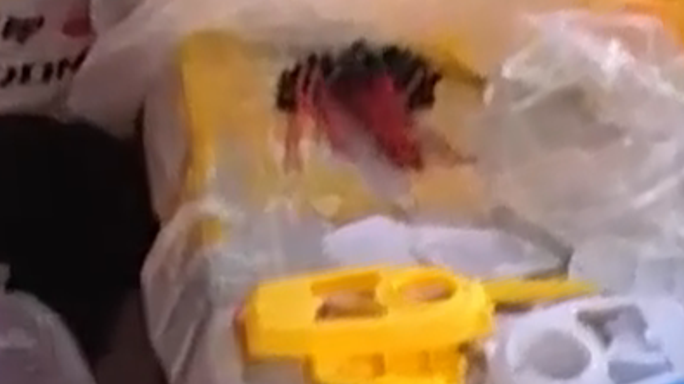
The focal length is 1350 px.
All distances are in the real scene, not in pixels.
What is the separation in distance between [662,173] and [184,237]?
239 millimetres

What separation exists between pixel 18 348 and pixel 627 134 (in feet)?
1.124

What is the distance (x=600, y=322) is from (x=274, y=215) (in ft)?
0.608

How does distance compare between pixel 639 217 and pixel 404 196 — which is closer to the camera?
pixel 639 217

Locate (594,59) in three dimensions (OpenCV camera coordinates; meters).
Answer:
(0.125, -0.065, 0.664)

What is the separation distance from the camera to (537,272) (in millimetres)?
648

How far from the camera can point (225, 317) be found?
0.635m

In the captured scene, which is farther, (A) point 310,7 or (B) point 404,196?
(A) point 310,7

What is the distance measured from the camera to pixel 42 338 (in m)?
0.734

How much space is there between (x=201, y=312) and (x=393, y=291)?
0.371ft

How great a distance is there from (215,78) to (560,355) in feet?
1.128

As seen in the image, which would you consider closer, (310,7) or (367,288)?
(367,288)

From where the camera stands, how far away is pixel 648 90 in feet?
2.123

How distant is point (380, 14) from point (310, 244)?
26.5cm

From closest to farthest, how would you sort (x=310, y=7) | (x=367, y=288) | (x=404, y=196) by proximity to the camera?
(x=367, y=288) < (x=404, y=196) < (x=310, y=7)

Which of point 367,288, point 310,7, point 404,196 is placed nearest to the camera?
point 367,288

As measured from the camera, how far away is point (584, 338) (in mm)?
582

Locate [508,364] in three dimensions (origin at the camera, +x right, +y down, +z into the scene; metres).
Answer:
(0.071, 0.074, 0.572)

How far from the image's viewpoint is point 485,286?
607 mm

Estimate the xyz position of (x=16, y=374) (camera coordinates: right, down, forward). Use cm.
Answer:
(-17.9, 10.1, 74.5)

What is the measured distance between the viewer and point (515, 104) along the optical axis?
0.659 m

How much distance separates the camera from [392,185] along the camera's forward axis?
72.3cm

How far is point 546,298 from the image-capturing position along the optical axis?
0.610 metres
